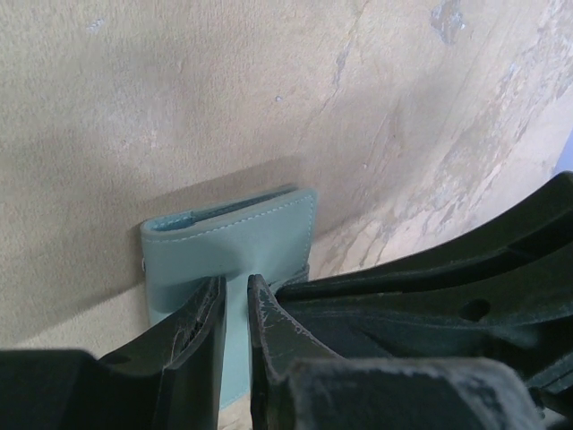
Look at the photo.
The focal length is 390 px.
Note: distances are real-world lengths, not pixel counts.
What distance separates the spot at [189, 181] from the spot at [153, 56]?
4.5 cm
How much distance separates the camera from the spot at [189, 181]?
13.9 cm
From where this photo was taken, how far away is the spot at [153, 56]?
11.2 cm
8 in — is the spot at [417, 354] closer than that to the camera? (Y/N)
Y
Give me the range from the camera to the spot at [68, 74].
9.8 cm
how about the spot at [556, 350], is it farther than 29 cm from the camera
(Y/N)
N
